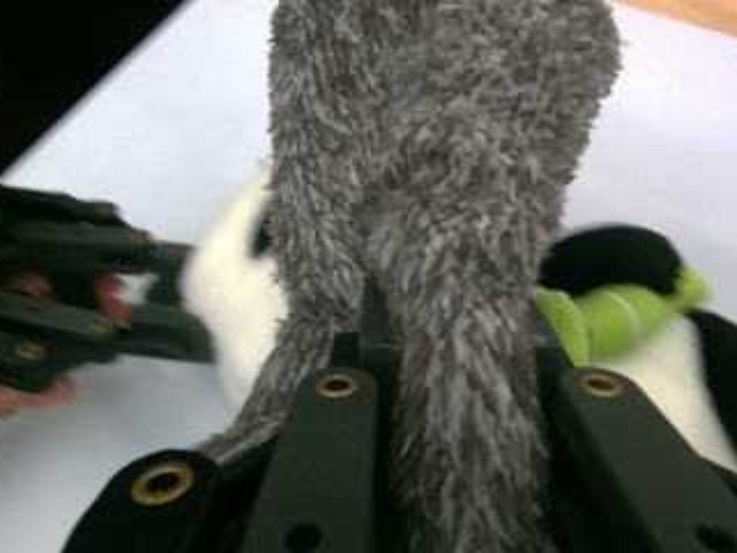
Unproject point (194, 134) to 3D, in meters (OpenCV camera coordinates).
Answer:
(-0.123, -0.101, 0.364)

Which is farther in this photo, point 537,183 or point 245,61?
point 245,61

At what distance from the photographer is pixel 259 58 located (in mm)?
381

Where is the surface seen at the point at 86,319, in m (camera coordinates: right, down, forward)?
(-0.105, 0.016, 0.193)

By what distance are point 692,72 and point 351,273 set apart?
0.28 meters

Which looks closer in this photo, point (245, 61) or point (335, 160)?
point (335, 160)

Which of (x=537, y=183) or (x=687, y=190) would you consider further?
(x=687, y=190)

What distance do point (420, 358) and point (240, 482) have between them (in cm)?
3.0

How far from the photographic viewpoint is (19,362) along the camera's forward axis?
0.577 ft

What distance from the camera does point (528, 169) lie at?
0.08 meters

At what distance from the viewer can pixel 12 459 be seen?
0.999 ft

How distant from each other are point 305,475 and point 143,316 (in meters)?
0.18

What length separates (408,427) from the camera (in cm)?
7.2

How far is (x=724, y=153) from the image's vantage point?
0.25 m

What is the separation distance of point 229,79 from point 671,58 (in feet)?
0.98

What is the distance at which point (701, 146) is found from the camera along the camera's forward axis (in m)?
0.25

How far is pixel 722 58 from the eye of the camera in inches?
10.67
